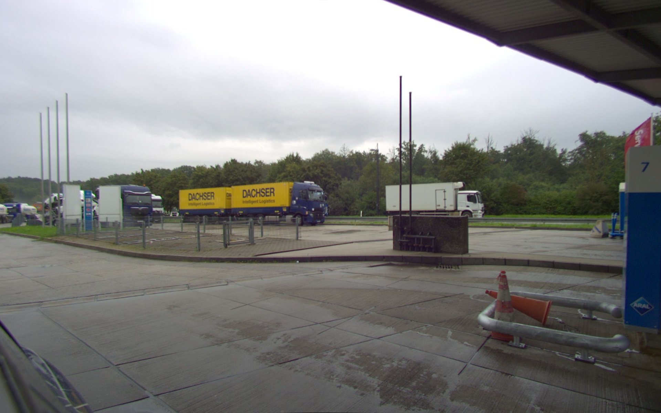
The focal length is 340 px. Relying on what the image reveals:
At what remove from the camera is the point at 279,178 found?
53501 mm

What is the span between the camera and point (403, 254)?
9778 mm

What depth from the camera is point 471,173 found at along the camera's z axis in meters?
42.0

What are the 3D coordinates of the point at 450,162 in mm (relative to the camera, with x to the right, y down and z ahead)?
(16243, -5451, 44749)

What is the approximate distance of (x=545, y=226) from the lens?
22369 millimetres

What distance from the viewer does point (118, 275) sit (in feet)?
26.7

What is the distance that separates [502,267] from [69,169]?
28976 mm

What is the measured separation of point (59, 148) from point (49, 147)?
2413mm

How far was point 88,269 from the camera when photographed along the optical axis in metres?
9.07

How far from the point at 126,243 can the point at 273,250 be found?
595cm

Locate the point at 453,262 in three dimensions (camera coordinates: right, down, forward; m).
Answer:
(3.36, 1.46, 9.05)

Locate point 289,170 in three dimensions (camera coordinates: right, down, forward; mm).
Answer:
(-5473, -5121, 52719)

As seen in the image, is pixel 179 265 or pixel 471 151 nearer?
pixel 179 265

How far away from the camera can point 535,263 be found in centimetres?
835

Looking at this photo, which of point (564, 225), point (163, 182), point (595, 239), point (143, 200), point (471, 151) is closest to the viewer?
point (595, 239)

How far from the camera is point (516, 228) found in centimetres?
2335

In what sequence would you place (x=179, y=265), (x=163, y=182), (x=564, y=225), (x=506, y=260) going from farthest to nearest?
(x=163, y=182)
(x=564, y=225)
(x=179, y=265)
(x=506, y=260)

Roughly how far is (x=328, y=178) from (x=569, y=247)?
43.2 meters

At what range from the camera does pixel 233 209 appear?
117 feet

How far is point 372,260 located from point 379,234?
11018 mm

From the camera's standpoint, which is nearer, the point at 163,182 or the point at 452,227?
the point at 452,227

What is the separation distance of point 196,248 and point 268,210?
2114 cm
